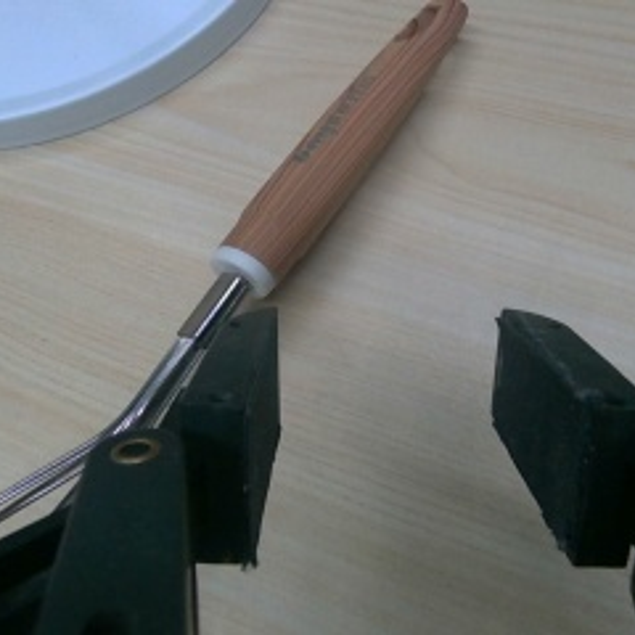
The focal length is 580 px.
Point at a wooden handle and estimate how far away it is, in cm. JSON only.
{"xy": [305, 191], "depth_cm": 15.5}
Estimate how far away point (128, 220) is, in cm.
18.2
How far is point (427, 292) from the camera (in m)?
0.159
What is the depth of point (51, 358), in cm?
16.5
